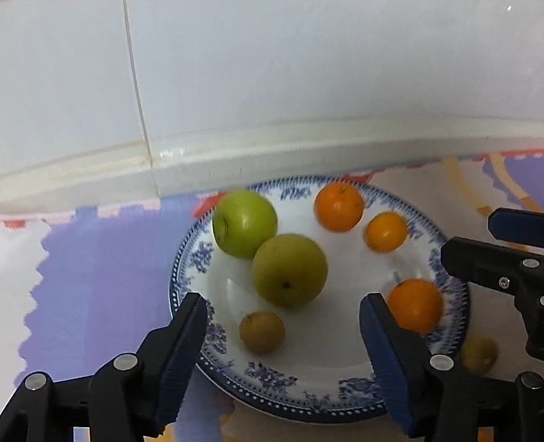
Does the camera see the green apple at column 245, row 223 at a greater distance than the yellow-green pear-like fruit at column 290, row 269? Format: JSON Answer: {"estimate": true}
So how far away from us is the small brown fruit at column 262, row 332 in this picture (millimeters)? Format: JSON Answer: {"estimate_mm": 183}
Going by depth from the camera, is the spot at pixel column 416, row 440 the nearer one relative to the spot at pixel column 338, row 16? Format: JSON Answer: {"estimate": true}
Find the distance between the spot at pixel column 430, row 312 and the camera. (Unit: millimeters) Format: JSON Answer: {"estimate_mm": 176}
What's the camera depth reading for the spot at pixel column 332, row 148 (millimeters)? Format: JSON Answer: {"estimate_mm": 303}
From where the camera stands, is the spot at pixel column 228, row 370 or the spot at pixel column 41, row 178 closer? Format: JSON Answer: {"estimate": "spot at pixel column 228, row 370"}
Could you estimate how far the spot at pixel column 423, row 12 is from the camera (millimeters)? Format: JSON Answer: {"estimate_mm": 235}
